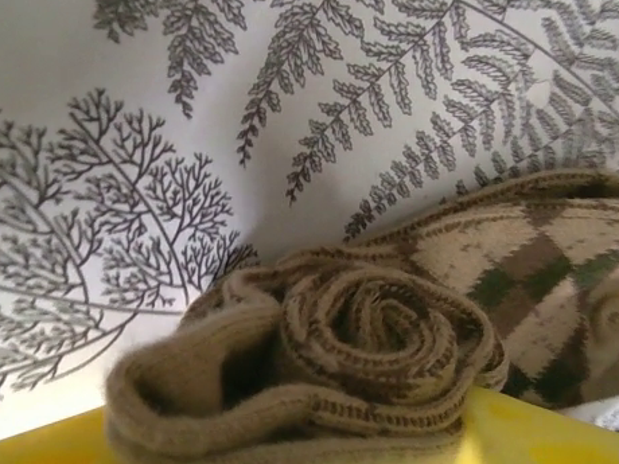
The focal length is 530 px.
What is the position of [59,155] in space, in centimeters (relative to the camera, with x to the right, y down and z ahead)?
(-3.6, -1.1, 7.4)

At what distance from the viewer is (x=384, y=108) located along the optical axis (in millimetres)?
96

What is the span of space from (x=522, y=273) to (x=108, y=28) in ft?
0.314

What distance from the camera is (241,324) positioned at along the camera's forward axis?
0.075 meters

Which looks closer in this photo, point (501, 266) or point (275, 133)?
point (275, 133)

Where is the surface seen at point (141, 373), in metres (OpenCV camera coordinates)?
(-0.022, 0.018, 0.067)

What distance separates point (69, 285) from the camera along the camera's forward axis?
84 millimetres

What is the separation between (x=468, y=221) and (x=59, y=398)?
8.6 cm

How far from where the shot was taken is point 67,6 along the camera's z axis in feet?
0.217

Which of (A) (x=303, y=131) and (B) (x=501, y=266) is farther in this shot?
(B) (x=501, y=266)

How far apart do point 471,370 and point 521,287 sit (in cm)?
4.1

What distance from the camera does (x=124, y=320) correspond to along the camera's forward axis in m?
0.092

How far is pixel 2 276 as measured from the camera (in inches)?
3.10

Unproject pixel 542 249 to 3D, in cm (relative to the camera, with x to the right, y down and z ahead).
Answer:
(5.2, 0.4, 11.6)

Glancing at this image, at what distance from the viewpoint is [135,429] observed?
61mm

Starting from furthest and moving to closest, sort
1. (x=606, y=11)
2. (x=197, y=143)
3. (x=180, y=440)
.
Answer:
(x=606, y=11) > (x=197, y=143) > (x=180, y=440)

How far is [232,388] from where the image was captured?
0.253ft

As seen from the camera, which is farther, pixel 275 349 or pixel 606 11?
pixel 606 11

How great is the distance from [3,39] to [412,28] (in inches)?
2.50

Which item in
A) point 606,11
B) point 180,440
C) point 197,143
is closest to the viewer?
point 180,440

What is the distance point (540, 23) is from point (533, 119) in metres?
0.021

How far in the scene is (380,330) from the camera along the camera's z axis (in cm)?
8.5
